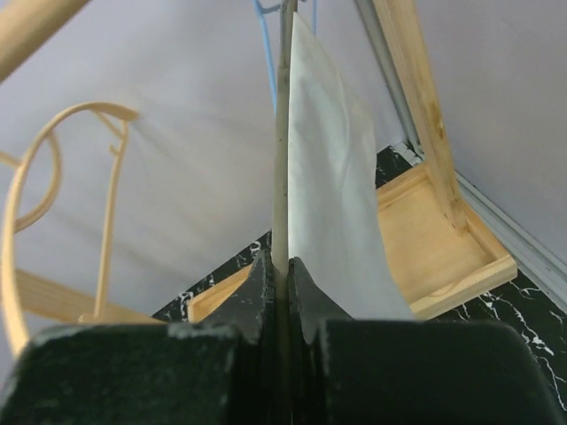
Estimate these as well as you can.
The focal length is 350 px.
[request] I'd like to know which is nearer the camera: the spot at (179, 250) or the spot at (460, 73).
[A] the spot at (179, 250)
[B] the spot at (460, 73)
[reply] B
[request] What is the distance between the camera and the spot at (447, 194)?
[A] 19.1 inches
[B] 39.0 inches
[reply] A
[request] Is the spot at (103, 31) nearer to the camera than the spot at (481, 157), or the other way round?
[A] the spot at (103, 31)
[B] the spot at (481, 157)
[reply] A
[request] Where along the depth axis is the spot at (59, 23), counting from the camera?
[A] 32.0 inches
[B] 17.2 inches
[C] 9.3 inches
[D] 5.0 inches
[reply] C
